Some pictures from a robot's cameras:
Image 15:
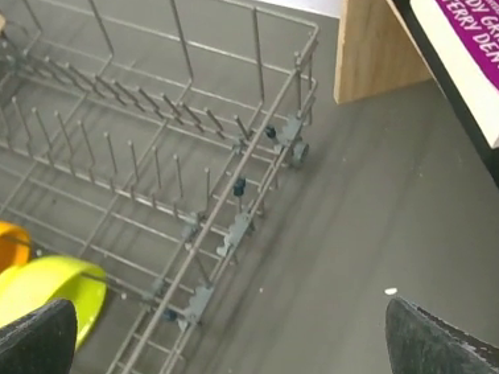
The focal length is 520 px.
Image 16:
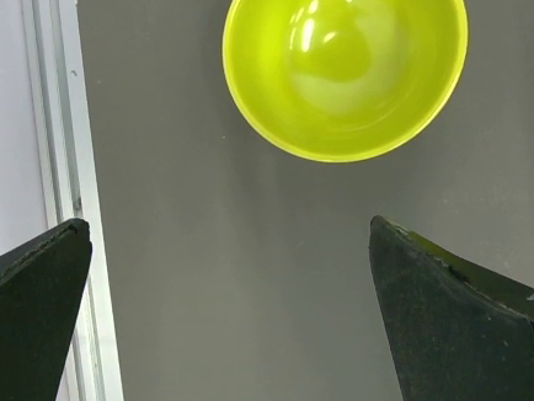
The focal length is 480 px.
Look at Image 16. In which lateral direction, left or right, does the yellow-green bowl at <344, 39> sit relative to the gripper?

Right

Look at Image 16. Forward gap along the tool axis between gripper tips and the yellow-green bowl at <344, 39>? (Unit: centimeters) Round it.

14cm

